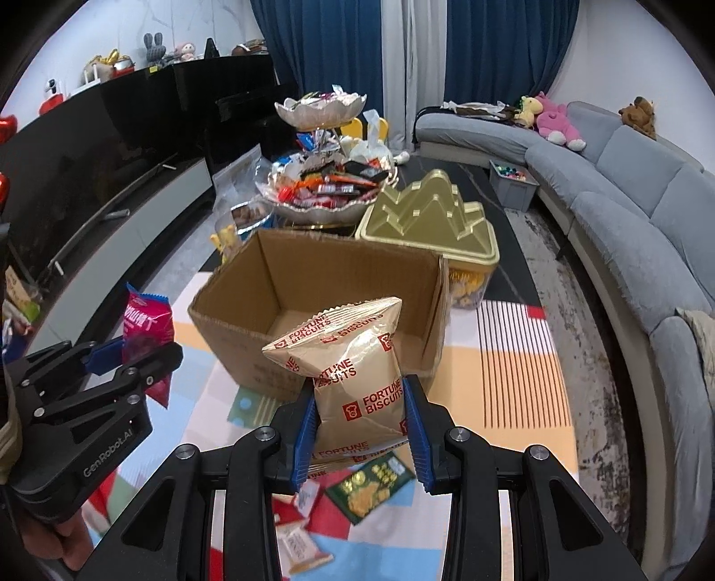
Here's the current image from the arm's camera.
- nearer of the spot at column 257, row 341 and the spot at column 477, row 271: the spot at column 257, row 341
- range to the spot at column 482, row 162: 1.5 metres
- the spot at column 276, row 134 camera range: 1.7 metres
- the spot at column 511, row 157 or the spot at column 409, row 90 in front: the spot at column 511, row 157
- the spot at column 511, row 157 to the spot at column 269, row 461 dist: 2.0 metres
